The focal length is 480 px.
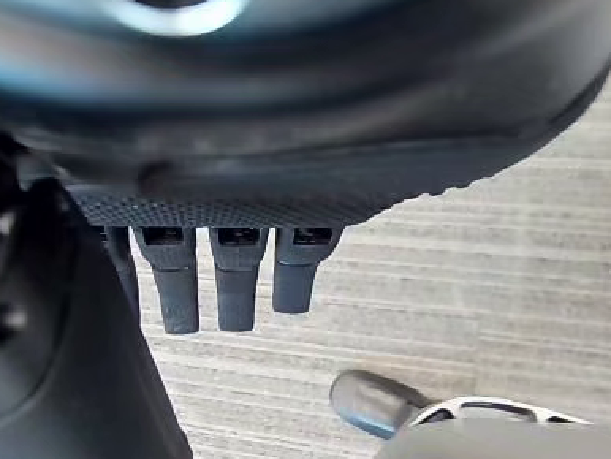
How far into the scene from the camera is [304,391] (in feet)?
2.102

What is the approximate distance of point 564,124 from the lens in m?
0.078

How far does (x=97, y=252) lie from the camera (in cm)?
6.1

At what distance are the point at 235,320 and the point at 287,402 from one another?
53.3cm

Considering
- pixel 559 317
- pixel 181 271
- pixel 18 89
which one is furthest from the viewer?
pixel 559 317

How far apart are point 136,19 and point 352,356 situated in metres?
0.624

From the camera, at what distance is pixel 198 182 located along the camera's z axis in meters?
0.063

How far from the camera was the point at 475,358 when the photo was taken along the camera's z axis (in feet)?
2.020

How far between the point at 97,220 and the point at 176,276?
0.191 ft

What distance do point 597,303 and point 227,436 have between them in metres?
0.494

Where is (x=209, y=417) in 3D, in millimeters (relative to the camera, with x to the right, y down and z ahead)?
(-138, 272, 659)

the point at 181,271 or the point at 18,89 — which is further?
the point at 181,271

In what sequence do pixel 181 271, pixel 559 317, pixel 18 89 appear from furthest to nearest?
pixel 559 317 → pixel 181 271 → pixel 18 89

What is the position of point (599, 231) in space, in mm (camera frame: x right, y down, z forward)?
(338, 6, 616)

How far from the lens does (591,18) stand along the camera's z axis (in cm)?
5.9

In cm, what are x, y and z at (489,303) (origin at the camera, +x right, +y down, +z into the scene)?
(22.3, 9.3, 62.1)

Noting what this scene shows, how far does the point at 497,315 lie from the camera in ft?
2.029

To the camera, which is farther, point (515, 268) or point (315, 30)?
point (515, 268)

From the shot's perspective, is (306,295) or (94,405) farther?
(306,295)

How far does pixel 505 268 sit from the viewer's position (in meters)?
0.624

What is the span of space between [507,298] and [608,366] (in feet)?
0.425

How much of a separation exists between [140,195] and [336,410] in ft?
2.002

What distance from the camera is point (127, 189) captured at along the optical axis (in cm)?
6.1
